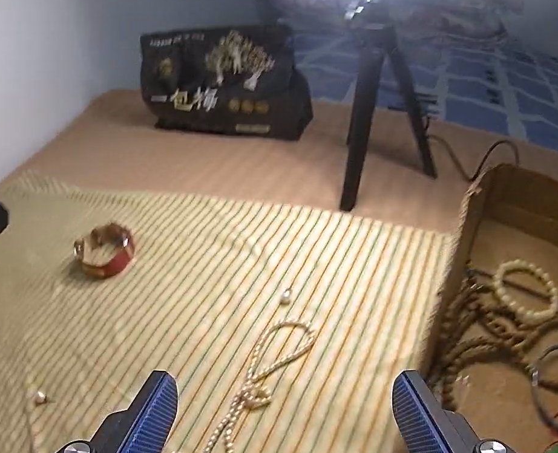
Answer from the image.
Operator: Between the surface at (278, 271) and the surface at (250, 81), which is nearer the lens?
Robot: surface at (278, 271)
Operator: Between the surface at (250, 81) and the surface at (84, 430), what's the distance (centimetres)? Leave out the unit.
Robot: 40
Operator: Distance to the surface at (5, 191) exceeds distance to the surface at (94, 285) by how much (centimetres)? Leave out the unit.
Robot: 15
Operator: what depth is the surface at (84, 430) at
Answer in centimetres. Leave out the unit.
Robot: 20
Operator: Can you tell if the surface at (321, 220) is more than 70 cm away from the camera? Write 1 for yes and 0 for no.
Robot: 0
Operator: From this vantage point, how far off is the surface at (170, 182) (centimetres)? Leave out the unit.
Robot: 42
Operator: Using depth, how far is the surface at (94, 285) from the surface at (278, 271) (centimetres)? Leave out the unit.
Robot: 17
